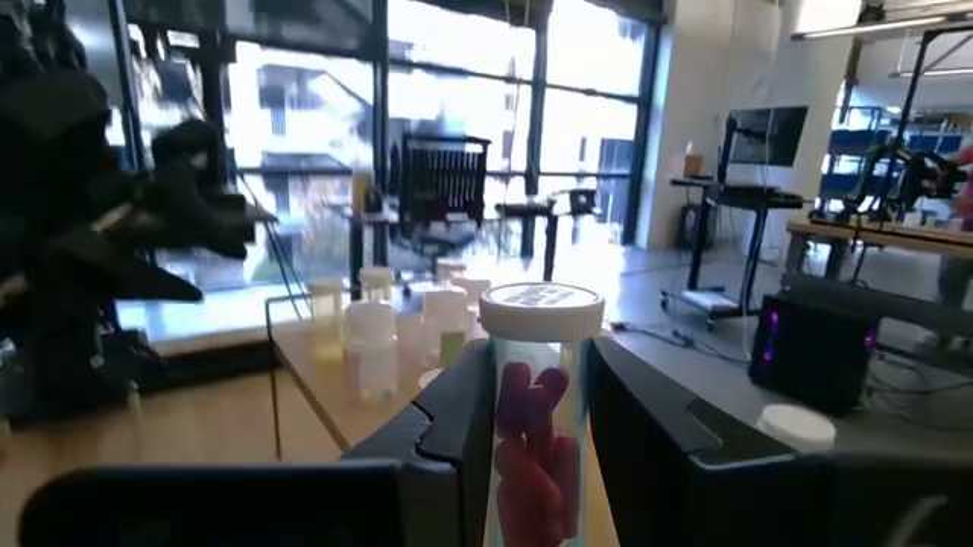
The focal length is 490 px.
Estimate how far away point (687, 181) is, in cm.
329.4
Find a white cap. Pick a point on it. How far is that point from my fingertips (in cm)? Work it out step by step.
Where the fingertips would meet: at (543, 356), depth: about 10.9 cm
White cap: at (532, 312), depth: about 9.3 cm
Ahead = object depth - fingertip depth = 9.3 - 10.9 = -1.6 cm
Right of the fingertips: about -0.4 cm
Down from the fingertips: about -1.1 cm
Straight-line distance = sqrt(ahead^2 + right^2 + down^2) = sqrt((-1.6)^2 + (-0.4)^2 + (-1.1)^2) = 2.0 cm
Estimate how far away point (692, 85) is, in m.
4.736
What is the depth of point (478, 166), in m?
2.510
